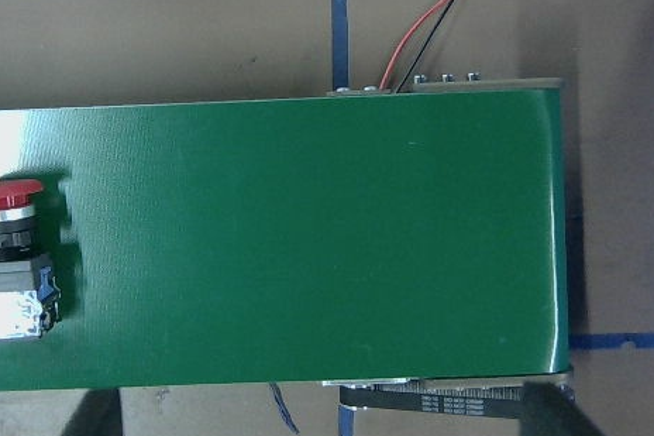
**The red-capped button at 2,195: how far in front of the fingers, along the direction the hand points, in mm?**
178 millimetres

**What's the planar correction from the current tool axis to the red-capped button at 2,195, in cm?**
left: 14.9 centimetres, up: 2.2 centimetres

